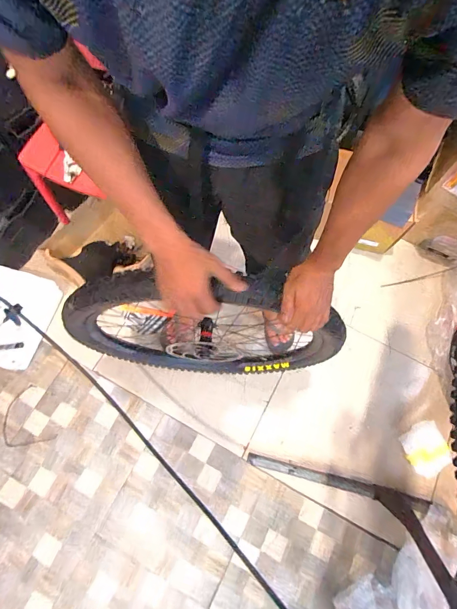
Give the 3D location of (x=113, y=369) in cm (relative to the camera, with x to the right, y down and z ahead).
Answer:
(-41.0, 23.0, 118.8)

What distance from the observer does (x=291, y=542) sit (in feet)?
3.357

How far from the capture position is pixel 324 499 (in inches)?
42.23

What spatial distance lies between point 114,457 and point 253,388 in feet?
1.686

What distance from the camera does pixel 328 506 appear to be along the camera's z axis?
106.5 centimetres

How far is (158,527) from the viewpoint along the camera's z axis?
1.030 m

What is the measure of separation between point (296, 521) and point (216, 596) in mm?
313

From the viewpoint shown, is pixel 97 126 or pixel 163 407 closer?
pixel 97 126

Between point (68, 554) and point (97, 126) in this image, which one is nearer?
point (97, 126)

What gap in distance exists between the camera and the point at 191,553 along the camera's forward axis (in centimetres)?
100.8

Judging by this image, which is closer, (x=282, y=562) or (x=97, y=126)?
(x=97, y=126)

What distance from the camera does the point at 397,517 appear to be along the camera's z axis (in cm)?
100.7

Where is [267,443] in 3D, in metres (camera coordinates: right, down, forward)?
(0.130, 0.463, 1.112)

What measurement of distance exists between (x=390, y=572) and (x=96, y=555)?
87.4 cm

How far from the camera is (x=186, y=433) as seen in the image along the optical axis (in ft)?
3.723

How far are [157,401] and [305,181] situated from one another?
35.34 inches

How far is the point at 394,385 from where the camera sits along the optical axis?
1203mm

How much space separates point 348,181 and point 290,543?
1.065 metres

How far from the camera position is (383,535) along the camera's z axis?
39.81 inches

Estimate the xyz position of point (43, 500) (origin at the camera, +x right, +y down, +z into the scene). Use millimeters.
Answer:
(-583, 619, 1052)

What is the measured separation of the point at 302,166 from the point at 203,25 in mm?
345
